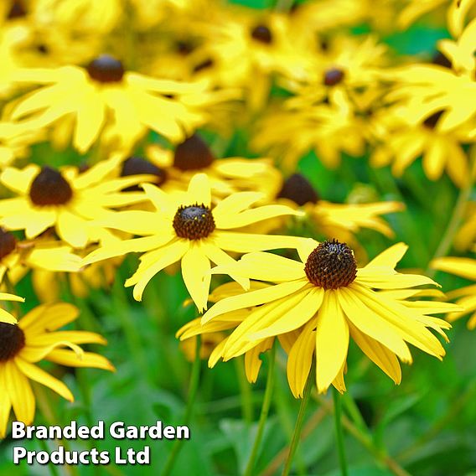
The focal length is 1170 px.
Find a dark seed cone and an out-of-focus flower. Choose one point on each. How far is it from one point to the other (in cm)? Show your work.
Dark seed cone: at (331, 266), depth ~ 38.0 cm
Out-of-focus flower: at (192, 234), depth ~ 41.4 cm
Gap across the image ~ 4.8 cm
Depth gap = 41.4 - 38.0 = 3.4 cm
Total distance = sqrt(gap across the image**2 + depth gap**2) = sqrt(4.8**2 + 3.4**2) = 5.9 cm
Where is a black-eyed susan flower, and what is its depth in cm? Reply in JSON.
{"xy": [333, 312], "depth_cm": 37.2}
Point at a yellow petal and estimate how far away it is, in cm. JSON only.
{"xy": [330, 341], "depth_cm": 35.9}
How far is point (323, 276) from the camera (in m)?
0.379
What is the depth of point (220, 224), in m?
0.428
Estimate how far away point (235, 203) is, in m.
0.436
